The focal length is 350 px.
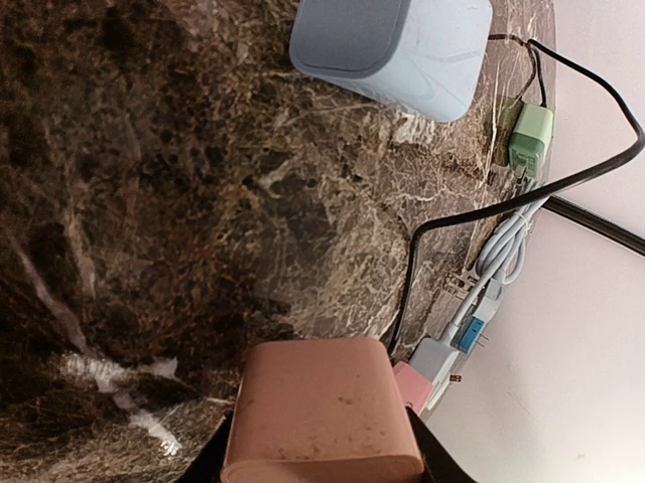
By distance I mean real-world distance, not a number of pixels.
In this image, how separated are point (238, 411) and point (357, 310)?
0.08 m

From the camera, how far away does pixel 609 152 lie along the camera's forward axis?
403mm

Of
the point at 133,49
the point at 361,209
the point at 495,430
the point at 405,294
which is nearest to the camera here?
the point at 133,49

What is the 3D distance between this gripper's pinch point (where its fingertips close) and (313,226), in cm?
5.9

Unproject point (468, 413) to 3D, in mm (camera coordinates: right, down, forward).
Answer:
(374, 414, 713)

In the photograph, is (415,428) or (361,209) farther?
(361,209)

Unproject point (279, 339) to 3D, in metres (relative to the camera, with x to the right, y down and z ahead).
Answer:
(-0.011, 0.032, 0.110)

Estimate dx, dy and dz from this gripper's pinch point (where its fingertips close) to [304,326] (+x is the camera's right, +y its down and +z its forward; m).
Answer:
(-0.006, -0.025, 0.025)

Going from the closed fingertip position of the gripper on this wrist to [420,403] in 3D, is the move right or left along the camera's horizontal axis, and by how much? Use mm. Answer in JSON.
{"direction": "right", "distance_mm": 63}

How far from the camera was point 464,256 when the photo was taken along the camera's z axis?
241 mm

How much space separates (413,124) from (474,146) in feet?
0.25

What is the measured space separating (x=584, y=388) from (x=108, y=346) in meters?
0.90

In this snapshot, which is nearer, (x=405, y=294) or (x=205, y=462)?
(x=205, y=462)

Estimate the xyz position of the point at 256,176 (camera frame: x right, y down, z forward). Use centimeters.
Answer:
(-1.3, -1.5, 7.6)

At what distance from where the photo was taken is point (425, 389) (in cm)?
19.7

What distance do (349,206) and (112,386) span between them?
0.276ft

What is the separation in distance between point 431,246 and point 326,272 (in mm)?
88

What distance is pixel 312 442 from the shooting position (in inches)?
2.39

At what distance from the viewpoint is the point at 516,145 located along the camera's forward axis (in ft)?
0.71

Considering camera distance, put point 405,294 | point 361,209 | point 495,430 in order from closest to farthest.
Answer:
point 361,209 < point 405,294 < point 495,430

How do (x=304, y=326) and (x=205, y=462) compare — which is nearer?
(x=205, y=462)

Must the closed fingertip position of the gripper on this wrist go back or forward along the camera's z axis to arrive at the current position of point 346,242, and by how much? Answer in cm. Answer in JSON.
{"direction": "forward", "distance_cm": 2.2}

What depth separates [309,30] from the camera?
6.1cm

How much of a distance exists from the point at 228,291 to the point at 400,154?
7.5 cm

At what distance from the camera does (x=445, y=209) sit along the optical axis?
0.564 feet

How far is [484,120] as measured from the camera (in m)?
0.17

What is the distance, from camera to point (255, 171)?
7.5 cm
